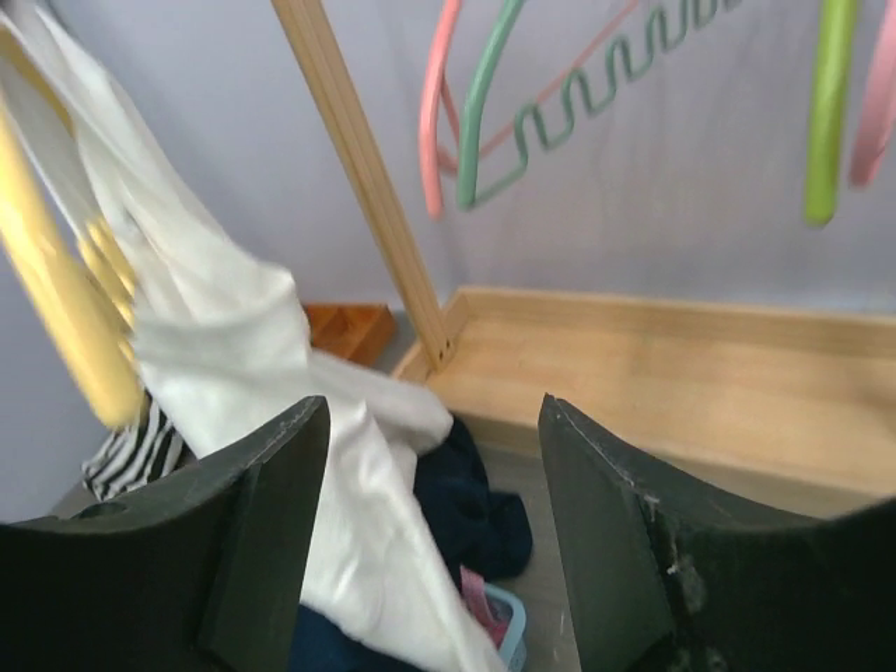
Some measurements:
To line the gripper up with the light blue basket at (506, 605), it needs to move 5.2 cm to the right.
To line up with the navy garment at (480, 531), the gripper must shift right.
In the pointing direction, the distance still to close between the jaws and the light blue basket is 3.1 cm.
